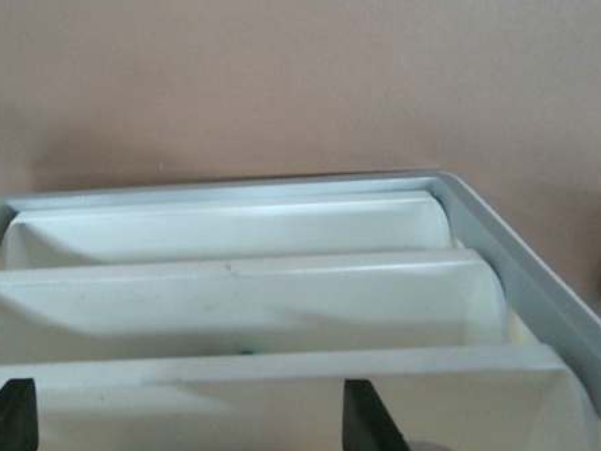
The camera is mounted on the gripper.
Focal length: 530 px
the drawer seen at 234,286 lateral side vs the fingertips: right
Cam view up-or-down from the gripper axis for the drawer seen at 234,286: up
the drawer seen at 234,286 distance along gripper axis: 0.087 m
